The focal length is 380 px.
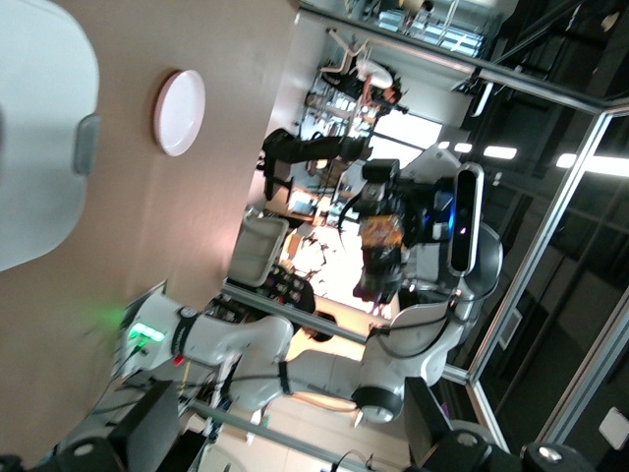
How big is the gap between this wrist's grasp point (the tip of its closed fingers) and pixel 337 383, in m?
0.638

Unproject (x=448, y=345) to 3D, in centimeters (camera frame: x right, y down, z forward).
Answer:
(22.3, 17.9, 64.5)

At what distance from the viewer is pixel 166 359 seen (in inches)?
37.06

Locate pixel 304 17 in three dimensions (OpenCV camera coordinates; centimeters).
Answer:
(-5.3, -87.9, 149.2)

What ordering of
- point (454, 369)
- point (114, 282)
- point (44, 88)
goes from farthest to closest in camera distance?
point (454, 369) → point (114, 282) → point (44, 88)

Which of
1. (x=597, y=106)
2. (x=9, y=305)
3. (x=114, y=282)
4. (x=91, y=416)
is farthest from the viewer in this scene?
(x=597, y=106)

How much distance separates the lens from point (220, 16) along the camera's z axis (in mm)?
885

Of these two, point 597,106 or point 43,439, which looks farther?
point 597,106

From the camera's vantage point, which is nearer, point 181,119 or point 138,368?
point 181,119

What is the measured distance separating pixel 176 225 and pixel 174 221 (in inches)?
1.00

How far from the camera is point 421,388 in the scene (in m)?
0.135

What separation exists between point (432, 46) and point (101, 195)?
4.161 ft

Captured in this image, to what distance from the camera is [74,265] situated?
67.9cm

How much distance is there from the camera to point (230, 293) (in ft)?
5.352

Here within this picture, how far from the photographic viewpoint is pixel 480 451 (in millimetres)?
99

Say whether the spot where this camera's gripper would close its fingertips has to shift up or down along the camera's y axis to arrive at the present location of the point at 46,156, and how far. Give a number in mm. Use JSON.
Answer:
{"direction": "up", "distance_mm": 150}

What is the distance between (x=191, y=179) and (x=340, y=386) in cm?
66.2

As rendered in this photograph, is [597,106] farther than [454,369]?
No

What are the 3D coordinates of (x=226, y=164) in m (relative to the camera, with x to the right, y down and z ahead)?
(-0.301, -0.249, 1.257)

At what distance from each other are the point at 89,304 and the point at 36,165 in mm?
461

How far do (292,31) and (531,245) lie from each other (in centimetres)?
122.7

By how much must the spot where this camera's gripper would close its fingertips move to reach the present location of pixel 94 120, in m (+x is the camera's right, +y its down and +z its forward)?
(-0.245, -0.200, 0.269)

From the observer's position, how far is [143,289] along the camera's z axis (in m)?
0.979

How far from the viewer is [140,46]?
2.151 feet

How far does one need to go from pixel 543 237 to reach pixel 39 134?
5.014 feet

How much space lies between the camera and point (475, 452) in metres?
0.098

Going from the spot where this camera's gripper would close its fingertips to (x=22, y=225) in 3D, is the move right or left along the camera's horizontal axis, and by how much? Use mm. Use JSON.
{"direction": "left", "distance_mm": 306}
